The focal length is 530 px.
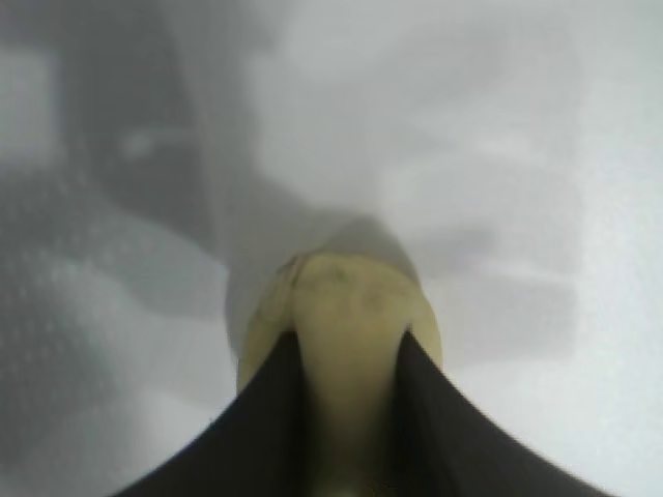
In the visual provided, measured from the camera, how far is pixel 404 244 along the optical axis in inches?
5.59

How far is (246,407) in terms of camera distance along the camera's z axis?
0.292ft
